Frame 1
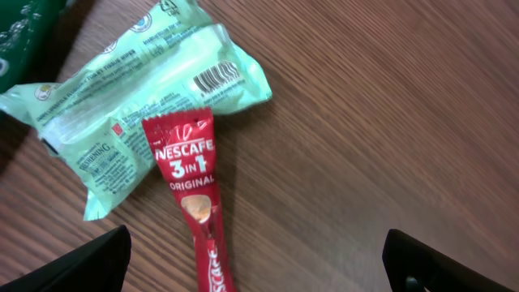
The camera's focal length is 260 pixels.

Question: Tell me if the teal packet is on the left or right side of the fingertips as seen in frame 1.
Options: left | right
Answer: left

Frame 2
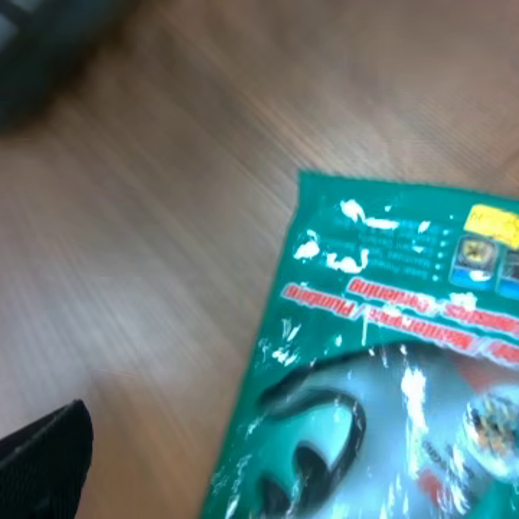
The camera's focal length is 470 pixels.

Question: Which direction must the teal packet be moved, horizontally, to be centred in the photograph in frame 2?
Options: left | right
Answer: left

